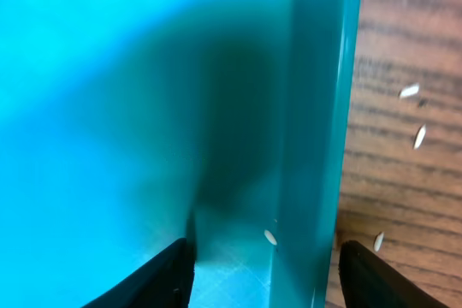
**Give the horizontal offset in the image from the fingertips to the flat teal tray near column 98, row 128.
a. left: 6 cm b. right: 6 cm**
a. left: 6 cm

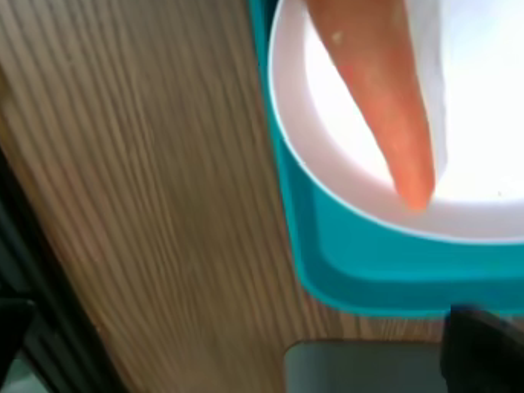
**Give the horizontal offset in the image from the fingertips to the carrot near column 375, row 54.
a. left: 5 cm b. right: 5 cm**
b. right: 5 cm

